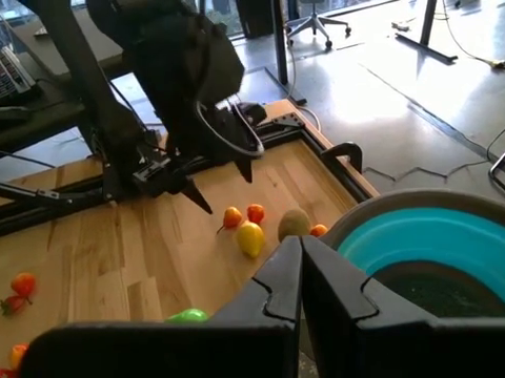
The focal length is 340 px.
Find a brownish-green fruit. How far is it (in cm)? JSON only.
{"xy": [294, 224], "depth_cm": 52.8}
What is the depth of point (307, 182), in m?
0.66
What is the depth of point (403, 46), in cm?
319.8
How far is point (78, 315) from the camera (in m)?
0.50
